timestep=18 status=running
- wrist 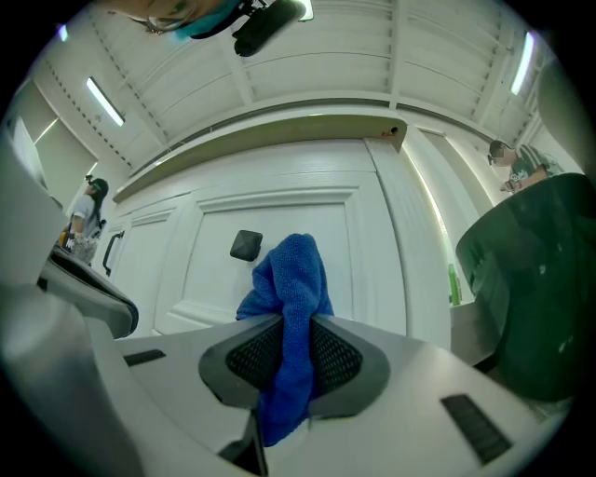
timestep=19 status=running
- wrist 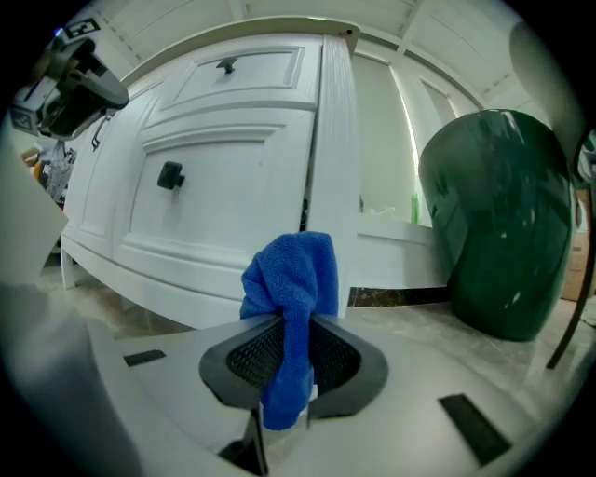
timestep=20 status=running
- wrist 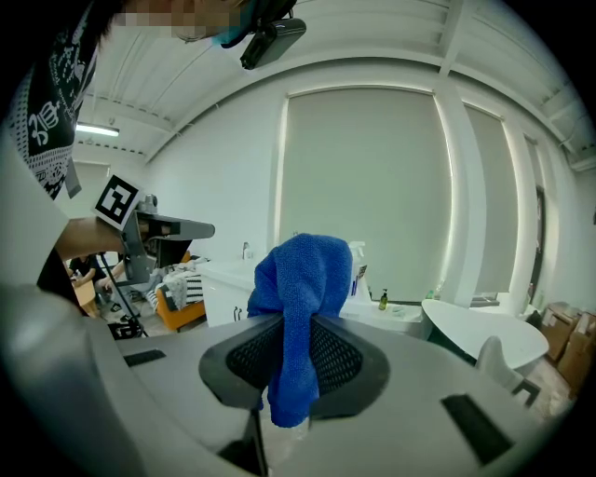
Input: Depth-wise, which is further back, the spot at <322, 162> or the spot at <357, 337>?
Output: the spot at <322, 162>
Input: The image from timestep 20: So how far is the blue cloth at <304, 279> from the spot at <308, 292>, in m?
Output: ~0.010 metres
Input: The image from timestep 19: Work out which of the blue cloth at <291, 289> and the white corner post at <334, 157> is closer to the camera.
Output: the blue cloth
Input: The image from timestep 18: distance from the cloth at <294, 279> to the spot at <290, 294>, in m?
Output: ~0.012 metres
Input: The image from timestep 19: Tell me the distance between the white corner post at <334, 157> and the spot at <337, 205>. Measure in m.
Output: ~0.051 metres
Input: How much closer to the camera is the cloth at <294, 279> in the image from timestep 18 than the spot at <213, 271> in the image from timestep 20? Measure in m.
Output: 0.653 metres
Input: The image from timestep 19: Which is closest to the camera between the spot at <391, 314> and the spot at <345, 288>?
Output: the spot at <345, 288>
